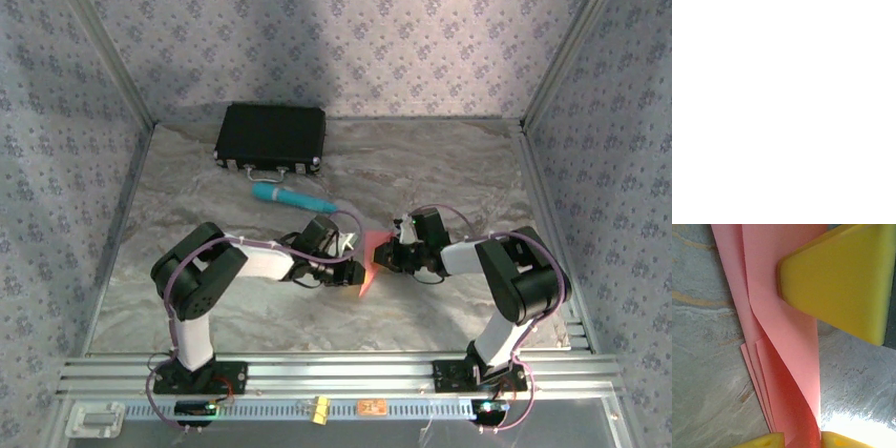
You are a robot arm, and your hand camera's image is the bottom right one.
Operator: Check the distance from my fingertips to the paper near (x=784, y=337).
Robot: 45mm
